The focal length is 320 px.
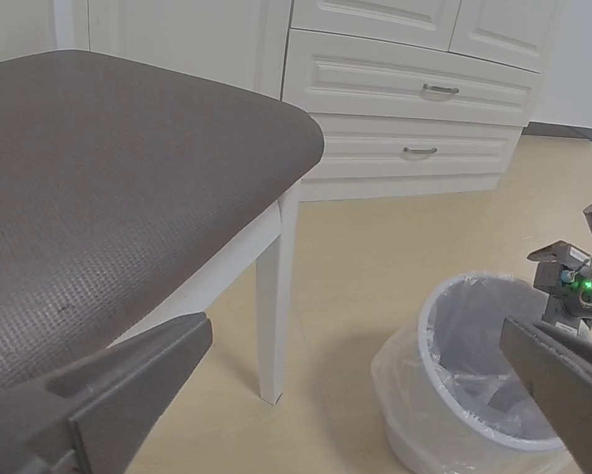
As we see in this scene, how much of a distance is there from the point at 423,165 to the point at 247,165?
83.1 cm

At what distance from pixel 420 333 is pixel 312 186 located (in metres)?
0.594

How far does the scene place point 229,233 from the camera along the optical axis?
0.143m

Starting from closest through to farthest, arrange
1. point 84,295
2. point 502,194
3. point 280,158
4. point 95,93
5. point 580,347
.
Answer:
point 580,347, point 84,295, point 280,158, point 95,93, point 502,194

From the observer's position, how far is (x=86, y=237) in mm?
104

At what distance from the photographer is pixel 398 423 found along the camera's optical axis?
0.332 metres

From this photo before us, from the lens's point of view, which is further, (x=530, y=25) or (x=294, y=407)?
(x=530, y=25)

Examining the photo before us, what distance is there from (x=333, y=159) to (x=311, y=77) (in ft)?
0.754

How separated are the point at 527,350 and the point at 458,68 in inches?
31.96

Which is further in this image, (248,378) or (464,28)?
(464,28)

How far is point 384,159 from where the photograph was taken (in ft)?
2.710

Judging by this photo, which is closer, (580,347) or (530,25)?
(580,347)

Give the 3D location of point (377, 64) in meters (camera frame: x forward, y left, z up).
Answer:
(0.629, -0.176, 0.379)

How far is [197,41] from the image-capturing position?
549mm

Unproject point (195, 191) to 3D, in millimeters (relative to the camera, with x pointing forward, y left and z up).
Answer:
(132, 42, 18)

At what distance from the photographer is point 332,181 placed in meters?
0.851

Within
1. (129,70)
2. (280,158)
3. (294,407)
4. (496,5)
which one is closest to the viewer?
(280,158)

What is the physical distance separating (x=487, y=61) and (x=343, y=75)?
1.360 feet

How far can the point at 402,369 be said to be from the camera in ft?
1.070

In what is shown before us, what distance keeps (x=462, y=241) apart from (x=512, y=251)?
0.155 meters

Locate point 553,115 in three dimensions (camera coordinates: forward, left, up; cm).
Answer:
(149.0, -158.1, 68.9)

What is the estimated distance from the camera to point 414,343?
319 mm

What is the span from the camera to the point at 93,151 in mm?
144
